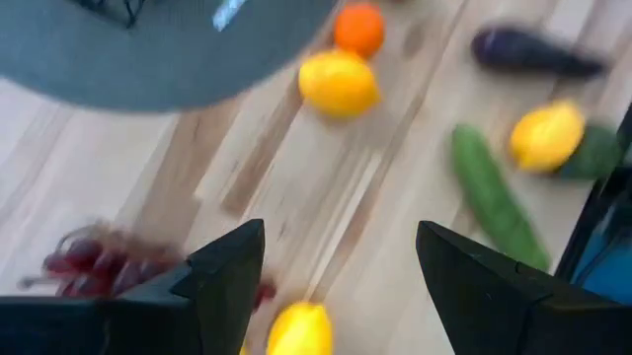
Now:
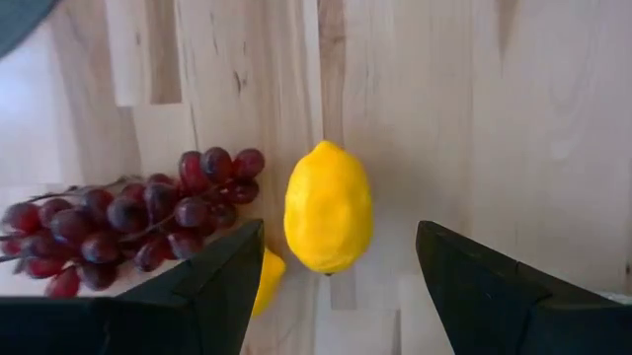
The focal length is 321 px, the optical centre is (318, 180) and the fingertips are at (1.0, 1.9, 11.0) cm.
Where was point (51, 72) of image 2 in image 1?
[158, 147]
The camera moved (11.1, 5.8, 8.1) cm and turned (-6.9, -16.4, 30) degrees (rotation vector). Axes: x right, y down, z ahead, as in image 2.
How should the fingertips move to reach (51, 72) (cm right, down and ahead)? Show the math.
Same point in image 1: (158, 147)
Lens distortion: small
Without the rotation = (158, 147) rotated by (6.9, 16.4, -30) degrees = (252, 169)
Shift in x = 252 - 51 = 201 px
Pixels from centre = 252 - 318 = -66 px
Depth = (focal length * move right - pixels from centre * move ahead) / shift = (321 * 11.1 - (-66) * 8.1) / 201 = (3563.1 - (-534.6)) / 201 = 4097.7 / 201 = 20.4 cm
Right of the camera ~ -17.2 cm
Down from the camera ~ -7.0 cm
Offset = (right, down, depth) - fingertips = (-17.2, -7.0, 20.4) - (1.0, 1.9, 11.0) = (-18.2, -8.9, 9.4) cm
Between the fingers? no
